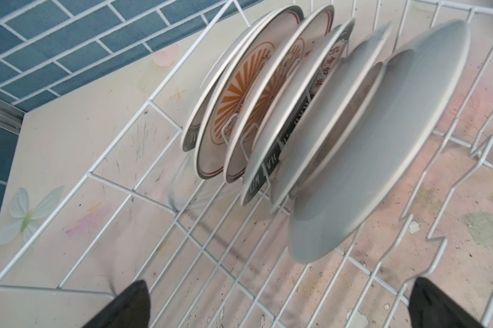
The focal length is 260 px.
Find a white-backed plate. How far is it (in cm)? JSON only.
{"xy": [294, 49], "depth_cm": 19.6}
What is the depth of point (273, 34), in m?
0.217
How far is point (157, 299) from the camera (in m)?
0.301
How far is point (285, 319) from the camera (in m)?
0.259
